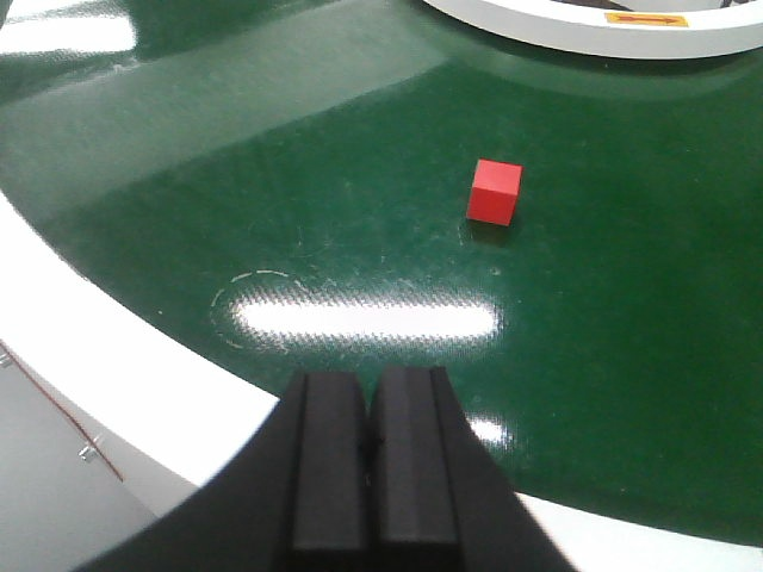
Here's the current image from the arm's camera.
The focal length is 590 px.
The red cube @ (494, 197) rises 3.3 centimetres from the work surface.
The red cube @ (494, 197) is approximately 3.4 centimetres in width.
